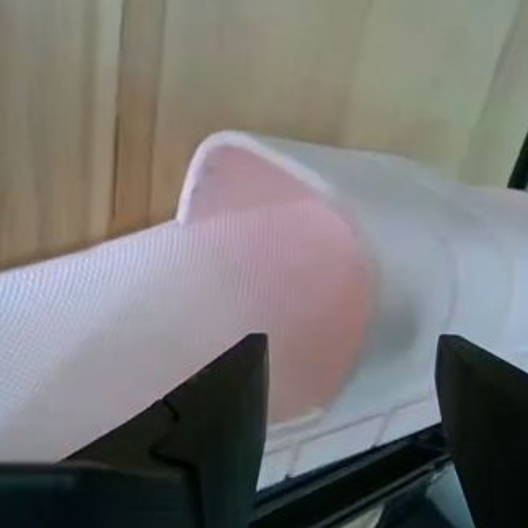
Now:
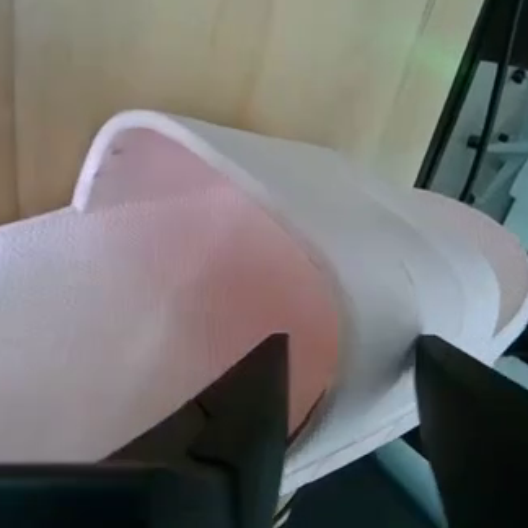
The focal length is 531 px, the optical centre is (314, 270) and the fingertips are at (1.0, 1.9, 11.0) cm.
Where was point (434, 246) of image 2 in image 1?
[491, 228]
